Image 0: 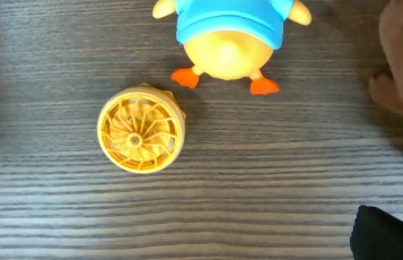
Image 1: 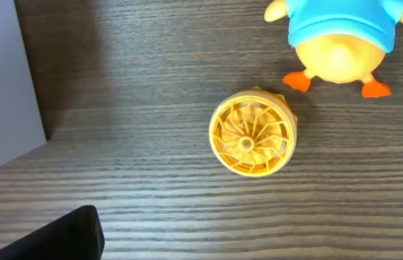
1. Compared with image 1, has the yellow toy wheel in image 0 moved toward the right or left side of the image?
left
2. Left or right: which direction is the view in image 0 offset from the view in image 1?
right
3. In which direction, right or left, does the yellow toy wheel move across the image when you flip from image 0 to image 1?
right
